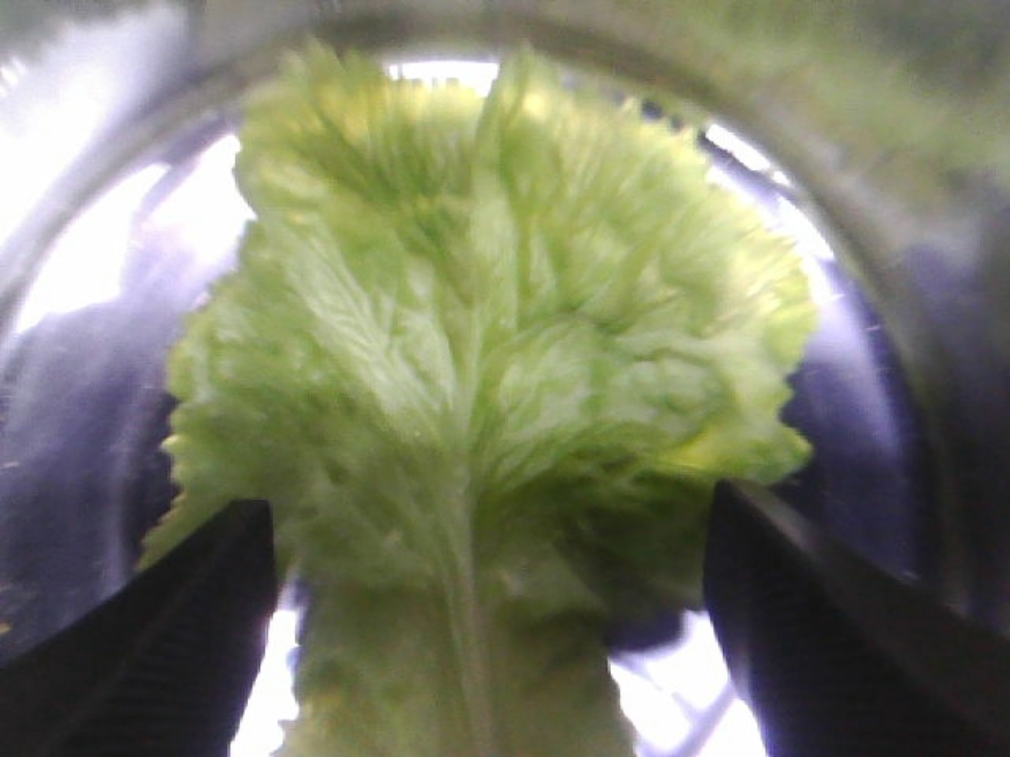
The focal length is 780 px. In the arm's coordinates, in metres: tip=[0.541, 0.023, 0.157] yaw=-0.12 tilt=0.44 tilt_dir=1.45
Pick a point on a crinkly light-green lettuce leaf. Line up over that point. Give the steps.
Crinkly light-green lettuce leaf: pixel (505, 316)
Going straight down, the gripper lands at: (488, 539)
Gap right in the image ≈ 0.002 m
Gap up in the image ≈ 0.034 m
Image right, in the arm's axes = (cos(yaw), sin(yaw)) = (cos(-0.12), sin(-0.12)) = (0.993, -0.120)
Image up, in the arm's axes = (-sin(yaw), cos(yaw)) = (0.120, 0.993)
Move = gap right × image right + gap up × image up = 0.002 × (0.993, -0.120) + 0.034 × (0.120, 0.993) = (0.006, 0.034) m
Goal = tip + move = (0.541, 0.023) + (0.006, 0.034) = (0.547, 0.057) m
Length of the move = √(0.006² + 0.034²) = 0.035 m
Lined up before the move (within 0.02 m)? 0.035 ≥ 0.02, so no
